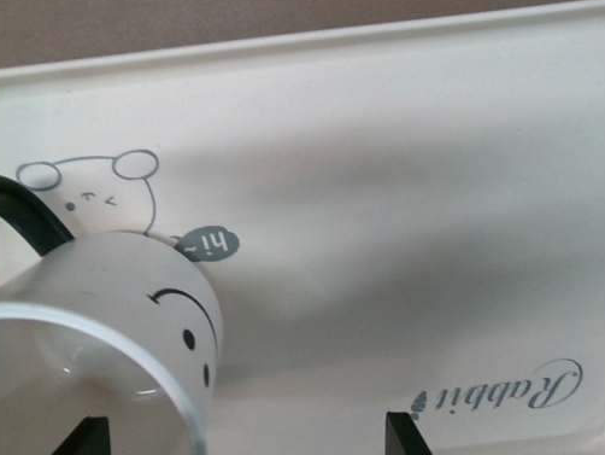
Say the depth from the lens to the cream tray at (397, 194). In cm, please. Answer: 20.3 cm
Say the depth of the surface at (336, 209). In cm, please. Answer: 20.2 cm
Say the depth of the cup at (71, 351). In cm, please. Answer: 20.4 cm
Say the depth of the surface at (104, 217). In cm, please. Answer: 19.5 cm
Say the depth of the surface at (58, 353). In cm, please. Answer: 20.2 cm
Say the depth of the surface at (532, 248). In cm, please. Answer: 21.4 cm
